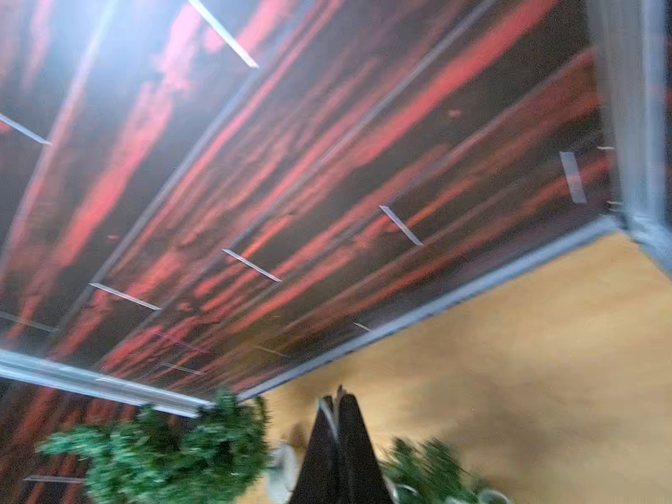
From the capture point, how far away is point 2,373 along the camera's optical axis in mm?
674

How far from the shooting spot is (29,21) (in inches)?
9.69

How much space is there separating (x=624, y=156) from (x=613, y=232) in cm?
12.6

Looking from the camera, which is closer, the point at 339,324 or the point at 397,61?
the point at 397,61

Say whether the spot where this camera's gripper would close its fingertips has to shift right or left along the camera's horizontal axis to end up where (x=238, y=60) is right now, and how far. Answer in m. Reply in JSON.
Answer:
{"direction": "left", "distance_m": 0.097}

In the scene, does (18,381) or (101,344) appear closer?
(101,344)

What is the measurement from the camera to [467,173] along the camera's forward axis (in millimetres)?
388

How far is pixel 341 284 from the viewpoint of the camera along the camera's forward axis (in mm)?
538

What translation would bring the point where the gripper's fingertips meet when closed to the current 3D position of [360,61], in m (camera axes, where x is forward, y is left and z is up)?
(0.193, -0.025, 0.233)

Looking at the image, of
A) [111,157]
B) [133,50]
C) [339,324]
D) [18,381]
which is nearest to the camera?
[133,50]

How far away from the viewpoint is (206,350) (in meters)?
0.696

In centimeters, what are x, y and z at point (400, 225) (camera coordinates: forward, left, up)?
(44.6, -10.1, 3.9)

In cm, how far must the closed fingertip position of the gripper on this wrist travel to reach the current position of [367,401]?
54.7

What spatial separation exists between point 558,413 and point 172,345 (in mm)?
744

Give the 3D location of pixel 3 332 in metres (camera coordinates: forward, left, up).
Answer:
(0.599, 0.716, -0.161)

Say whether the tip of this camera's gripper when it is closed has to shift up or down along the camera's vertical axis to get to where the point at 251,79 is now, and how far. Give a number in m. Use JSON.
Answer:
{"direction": "up", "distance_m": 0.218}

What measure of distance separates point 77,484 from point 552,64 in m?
1.201

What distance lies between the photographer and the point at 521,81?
0.311 meters

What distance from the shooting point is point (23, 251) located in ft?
1.405

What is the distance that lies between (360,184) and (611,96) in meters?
0.299

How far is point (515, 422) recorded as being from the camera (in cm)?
40.9

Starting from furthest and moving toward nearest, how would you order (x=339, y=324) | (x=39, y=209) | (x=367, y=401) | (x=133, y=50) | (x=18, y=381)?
(x=18, y=381), (x=339, y=324), (x=367, y=401), (x=39, y=209), (x=133, y=50)

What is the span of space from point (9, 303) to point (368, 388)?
0.708 meters

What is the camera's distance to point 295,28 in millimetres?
265

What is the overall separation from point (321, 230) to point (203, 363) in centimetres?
54.7

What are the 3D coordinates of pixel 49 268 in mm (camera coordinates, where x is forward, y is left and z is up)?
(457, 472, -25)
